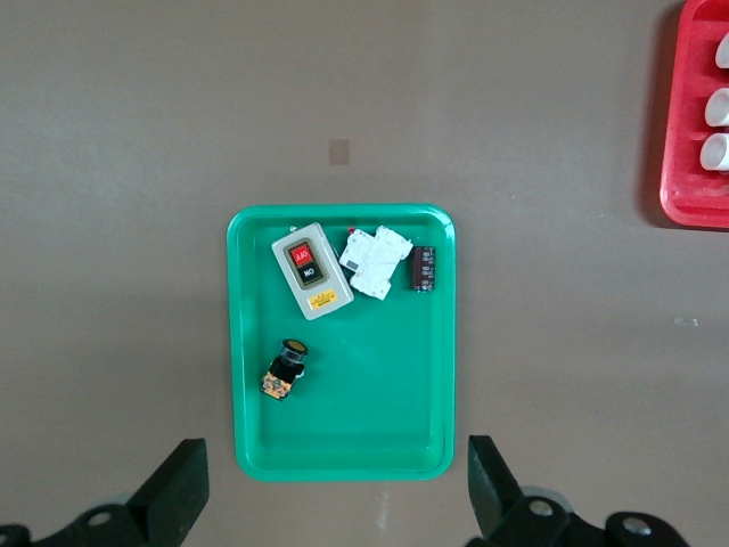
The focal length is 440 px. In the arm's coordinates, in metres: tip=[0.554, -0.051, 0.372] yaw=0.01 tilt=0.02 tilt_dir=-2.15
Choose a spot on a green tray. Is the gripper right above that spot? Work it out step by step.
Green tray: at (341, 451)
Where the gripper would land: (363, 296)
Offset right in the image ≈ -0.033 m
Offset up in the image ≈ -0.197 m
Image right, in the arm's axes = (cos(yaw), sin(yaw)) = (cos(0.01), sin(0.01)) = (1.000, 0.010)
Image up, in the arm's axes = (-sin(yaw), cos(yaw)) = (-0.010, 1.000)
Move = offset right × image right + offset up × image up = -0.033 × (1.000, 0.010) + (-0.197) × (-0.010, 1.000) = (-0.031, -0.197) m
Goal = tip + move = (0.554, -0.051) + (-0.031, -0.197) = (0.523, -0.248) m
Distance to move = √((-0.031)² + (-0.197)²) = 0.199 m
Lined up (within 0.02 m)? 0.199 ≥ 0.02, so no
